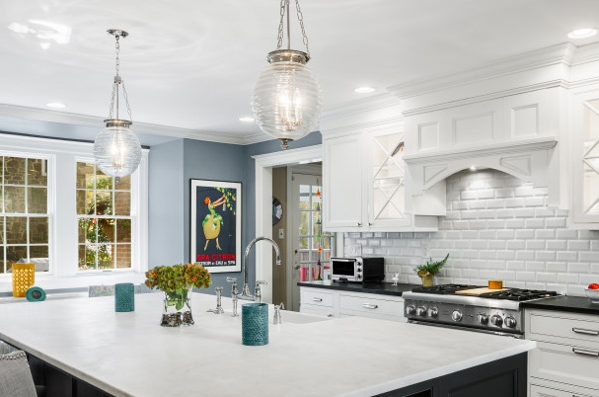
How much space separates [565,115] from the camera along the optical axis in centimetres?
377

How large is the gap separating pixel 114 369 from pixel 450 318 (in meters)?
2.74

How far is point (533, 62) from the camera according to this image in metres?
3.83

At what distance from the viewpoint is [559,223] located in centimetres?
407

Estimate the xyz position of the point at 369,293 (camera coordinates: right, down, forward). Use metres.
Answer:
(0.58, 0.80, 4.67)

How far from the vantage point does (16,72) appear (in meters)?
4.26

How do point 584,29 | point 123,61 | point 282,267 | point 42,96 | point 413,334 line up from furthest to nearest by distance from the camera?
point 282,267
point 42,96
point 123,61
point 584,29
point 413,334

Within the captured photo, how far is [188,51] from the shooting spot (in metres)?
3.82

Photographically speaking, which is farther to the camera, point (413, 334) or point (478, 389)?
point (413, 334)

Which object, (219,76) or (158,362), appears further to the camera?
(219,76)

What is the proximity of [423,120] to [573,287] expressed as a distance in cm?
166

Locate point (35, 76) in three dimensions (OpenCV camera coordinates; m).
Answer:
(-2.02, -0.93, 4.38)

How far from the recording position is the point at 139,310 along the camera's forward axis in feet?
10.9

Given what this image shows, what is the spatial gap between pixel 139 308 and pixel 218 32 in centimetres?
174

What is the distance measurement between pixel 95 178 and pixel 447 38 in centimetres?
492

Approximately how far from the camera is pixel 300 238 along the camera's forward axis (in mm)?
7538

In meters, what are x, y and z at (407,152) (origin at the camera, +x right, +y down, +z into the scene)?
(0.87, -0.37, 4.60)

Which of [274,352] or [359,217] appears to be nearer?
[274,352]

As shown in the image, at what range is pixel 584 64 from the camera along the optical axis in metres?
3.75

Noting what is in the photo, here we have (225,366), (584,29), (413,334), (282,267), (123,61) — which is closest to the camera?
(225,366)

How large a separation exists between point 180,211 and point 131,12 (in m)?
3.73

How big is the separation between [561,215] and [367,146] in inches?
69.9

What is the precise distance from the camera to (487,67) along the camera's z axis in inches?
160
